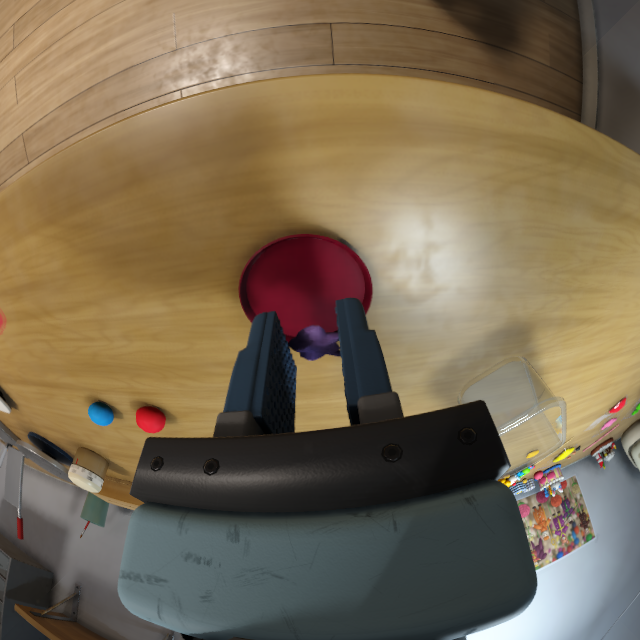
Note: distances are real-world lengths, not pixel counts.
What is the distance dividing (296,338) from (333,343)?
1.7cm

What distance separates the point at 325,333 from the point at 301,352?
1.6cm

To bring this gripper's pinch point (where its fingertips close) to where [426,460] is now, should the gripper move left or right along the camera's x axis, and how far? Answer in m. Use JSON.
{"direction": "right", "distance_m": 0.025}

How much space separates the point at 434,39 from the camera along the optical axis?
0.498 meters

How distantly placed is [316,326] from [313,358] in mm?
15

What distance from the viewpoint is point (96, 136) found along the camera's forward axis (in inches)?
3.67

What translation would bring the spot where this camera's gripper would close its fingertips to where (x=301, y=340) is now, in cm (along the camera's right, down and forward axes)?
(-0.5, 0.1, -0.5)

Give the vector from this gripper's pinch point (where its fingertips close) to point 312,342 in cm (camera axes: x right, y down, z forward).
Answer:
(-0.1, 0.2, -0.7)

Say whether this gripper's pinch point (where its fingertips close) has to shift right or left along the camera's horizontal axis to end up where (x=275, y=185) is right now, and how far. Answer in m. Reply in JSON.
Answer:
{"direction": "left", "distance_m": 0.018}

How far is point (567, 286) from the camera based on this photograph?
158mm

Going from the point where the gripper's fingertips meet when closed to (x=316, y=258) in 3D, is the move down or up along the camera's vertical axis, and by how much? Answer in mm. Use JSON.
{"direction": "up", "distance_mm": 39}

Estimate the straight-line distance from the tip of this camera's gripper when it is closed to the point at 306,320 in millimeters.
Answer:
38

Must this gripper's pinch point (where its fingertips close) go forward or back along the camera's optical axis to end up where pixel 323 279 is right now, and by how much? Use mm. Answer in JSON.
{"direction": "forward", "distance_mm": 20}

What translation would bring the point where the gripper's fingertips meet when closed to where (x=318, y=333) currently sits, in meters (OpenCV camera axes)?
(0.002, -0.002, -0.008)

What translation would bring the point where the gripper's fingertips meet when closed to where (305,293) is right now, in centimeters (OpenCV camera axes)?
(-0.5, -2.2, 2.5)

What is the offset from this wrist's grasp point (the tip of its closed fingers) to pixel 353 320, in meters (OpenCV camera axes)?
(0.015, -0.008, -0.027)

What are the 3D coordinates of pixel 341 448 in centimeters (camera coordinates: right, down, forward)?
(0.5, 2.9, 6.0)

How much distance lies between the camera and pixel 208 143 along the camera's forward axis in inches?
4.18

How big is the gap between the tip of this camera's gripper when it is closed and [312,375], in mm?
79

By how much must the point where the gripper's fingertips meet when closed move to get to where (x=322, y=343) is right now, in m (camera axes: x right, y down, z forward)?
(0.004, 0.002, -0.007)
